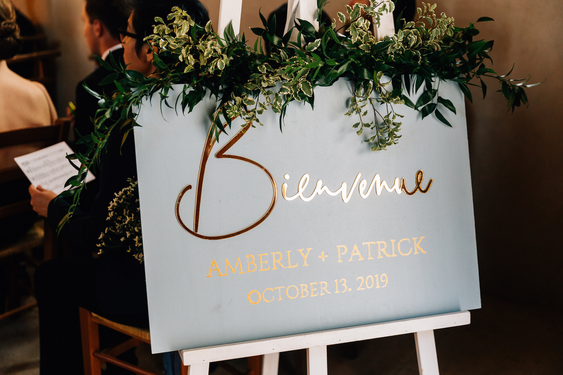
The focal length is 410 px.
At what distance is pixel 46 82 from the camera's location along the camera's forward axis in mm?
3445

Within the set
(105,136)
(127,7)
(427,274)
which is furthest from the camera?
(127,7)

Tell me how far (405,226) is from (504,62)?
152 cm

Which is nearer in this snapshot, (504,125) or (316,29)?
(316,29)

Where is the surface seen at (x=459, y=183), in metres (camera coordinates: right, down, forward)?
(0.44, -0.01, 1.00)

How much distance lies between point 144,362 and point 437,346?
1.32 metres

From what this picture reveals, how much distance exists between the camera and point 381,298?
3.18ft

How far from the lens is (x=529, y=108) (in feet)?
6.52

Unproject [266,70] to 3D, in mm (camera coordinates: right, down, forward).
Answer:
(-30, -240, 834)

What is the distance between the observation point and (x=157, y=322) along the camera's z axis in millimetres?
853

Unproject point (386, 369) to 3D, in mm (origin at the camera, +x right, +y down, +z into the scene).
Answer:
(442, 765, 1710)

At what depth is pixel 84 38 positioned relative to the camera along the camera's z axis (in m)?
3.29

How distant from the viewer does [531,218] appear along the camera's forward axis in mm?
2065

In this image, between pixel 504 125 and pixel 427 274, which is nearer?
pixel 427 274

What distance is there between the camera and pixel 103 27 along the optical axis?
219 centimetres

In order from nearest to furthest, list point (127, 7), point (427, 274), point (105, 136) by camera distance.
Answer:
1. point (105, 136)
2. point (427, 274)
3. point (127, 7)

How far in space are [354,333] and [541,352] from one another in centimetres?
132

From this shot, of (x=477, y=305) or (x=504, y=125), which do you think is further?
(x=504, y=125)

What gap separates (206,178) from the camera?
2.81ft

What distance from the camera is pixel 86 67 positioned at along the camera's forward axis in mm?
3337

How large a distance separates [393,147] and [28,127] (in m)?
1.74

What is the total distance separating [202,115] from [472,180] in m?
1.87

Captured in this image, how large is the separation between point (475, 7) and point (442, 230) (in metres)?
1.58
